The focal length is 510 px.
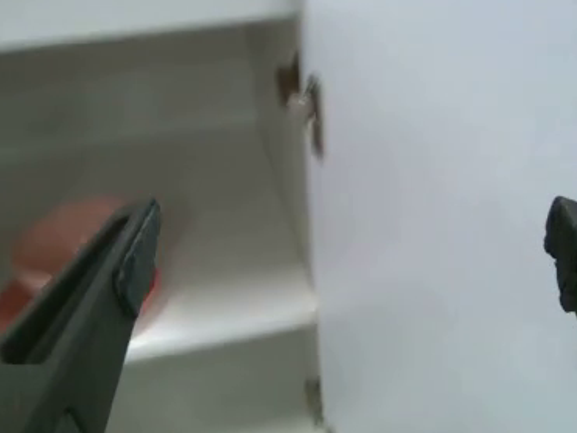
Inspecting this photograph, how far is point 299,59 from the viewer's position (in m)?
0.38

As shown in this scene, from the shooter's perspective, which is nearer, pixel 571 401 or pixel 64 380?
pixel 64 380

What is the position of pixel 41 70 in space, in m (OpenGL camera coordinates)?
(-0.372, 0.220, -0.794)

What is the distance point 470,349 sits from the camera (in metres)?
0.25

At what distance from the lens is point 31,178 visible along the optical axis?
2.527 ft

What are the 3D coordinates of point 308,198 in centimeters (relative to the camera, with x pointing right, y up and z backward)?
(2.0, 1.5, -46.2)

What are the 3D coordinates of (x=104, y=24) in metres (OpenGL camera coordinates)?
(-0.116, 0.122, -0.332)

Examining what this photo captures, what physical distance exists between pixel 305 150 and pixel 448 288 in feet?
0.64

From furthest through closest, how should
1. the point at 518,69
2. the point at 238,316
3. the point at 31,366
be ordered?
the point at 238,316 → the point at 518,69 → the point at 31,366

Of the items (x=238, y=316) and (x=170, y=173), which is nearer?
(x=238, y=316)

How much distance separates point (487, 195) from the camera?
0.21 m

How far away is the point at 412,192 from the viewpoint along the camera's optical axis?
269 mm

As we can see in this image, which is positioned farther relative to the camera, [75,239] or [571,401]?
[75,239]

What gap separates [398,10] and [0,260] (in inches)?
22.59

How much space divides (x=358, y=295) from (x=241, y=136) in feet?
1.58

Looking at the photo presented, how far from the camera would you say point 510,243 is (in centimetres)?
20.3

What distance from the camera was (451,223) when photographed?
24.1 cm

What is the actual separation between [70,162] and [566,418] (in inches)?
30.07

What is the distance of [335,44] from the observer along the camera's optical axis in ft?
1.03

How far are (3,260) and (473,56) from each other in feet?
1.99

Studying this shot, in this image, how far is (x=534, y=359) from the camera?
0.675 ft

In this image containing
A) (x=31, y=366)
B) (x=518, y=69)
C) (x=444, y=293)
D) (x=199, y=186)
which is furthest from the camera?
(x=199, y=186)

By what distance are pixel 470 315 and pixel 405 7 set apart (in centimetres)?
15.1
